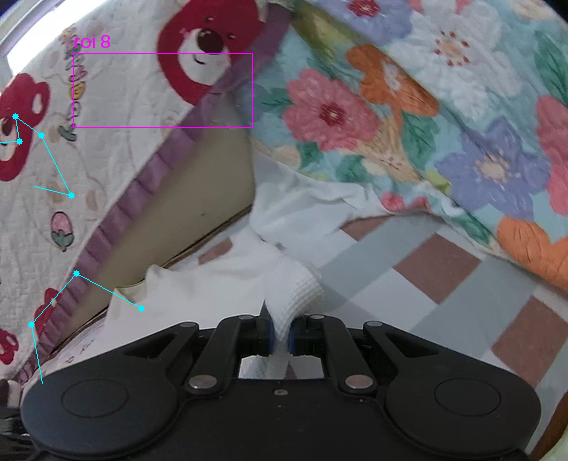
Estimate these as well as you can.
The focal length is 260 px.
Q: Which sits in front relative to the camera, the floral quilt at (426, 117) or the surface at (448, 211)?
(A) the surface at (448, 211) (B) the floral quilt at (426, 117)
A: A
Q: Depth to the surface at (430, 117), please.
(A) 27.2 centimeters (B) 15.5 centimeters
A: A
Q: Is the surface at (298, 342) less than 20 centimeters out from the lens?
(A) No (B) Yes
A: B
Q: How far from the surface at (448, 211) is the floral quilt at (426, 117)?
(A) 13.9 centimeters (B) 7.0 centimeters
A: A
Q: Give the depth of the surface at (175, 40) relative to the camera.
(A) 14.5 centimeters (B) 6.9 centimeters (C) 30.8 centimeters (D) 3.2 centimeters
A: C
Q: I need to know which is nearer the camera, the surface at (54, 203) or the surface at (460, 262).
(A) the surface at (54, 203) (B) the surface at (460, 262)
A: B
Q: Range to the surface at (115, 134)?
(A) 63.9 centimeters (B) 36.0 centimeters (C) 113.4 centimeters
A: B
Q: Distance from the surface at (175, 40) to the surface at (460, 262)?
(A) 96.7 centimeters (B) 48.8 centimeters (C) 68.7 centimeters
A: B
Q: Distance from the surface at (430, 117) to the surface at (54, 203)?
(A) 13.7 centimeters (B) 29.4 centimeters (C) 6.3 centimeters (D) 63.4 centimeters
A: D
